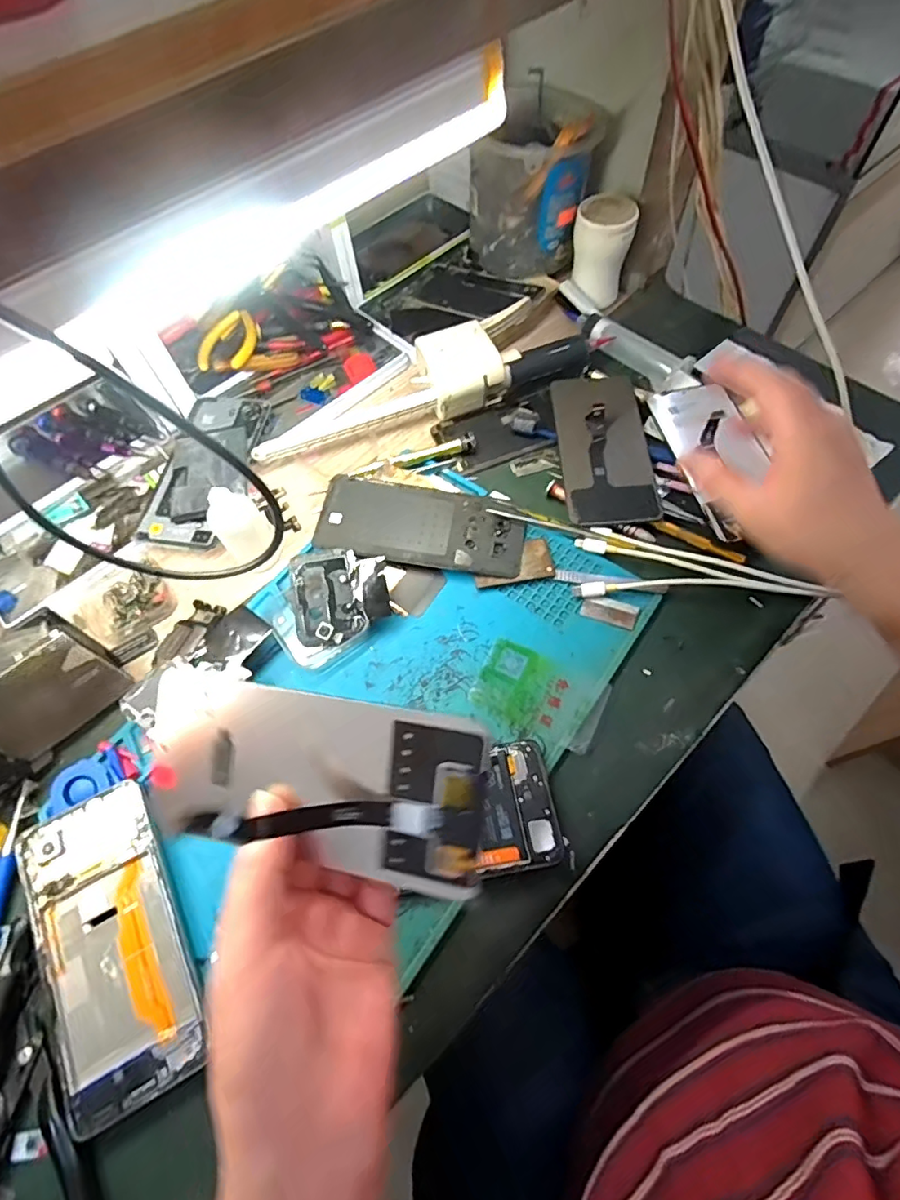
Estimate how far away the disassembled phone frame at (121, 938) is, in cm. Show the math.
Opposite edges: (82, 803), (144, 1106)
Physical size ≈ 17.5 cm
Size in the image = √((144 − 82)² + (1106 − 803)²) = 309 px
Focal length ≈ 550 px
Distance from the camera = focal length × physical size ÷ size in the image = 550 × 17.5 ÷ 309 = 31.1 cm
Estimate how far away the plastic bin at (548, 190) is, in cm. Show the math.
Opposite edges: (554, 86), (498, 277)
Physical size ≈ 19.4 cm
Size in the image = √((554 − 498)² + (277 − 86)²) = 199 px
Distance from the camera = focal length × physical size ÷ size in the image = 550 × 19.4 ÷ 199 = 53.6 cm
